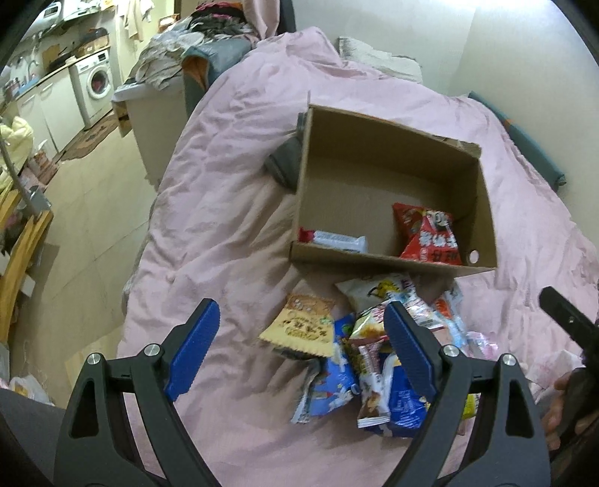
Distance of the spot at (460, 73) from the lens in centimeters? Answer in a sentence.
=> The z-distance from the camera to the spot at (460, 73) is 111.2 centimetres.
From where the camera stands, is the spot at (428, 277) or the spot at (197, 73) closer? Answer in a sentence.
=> In this photo, of the spot at (428, 277) and the spot at (197, 73), the one closer to the camera is the spot at (428, 277).
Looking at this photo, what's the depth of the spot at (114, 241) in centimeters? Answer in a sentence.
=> By my estimate, the spot at (114, 241) is 81.2 centimetres from the camera.
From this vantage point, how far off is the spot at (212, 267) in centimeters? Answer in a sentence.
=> The depth of the spot at (212, 267) is 26.0 centimetres.
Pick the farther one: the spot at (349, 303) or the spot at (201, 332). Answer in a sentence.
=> As for the spot at (349, 303) and the spot at (201, 332), the farther away is the spot at (349, 303).
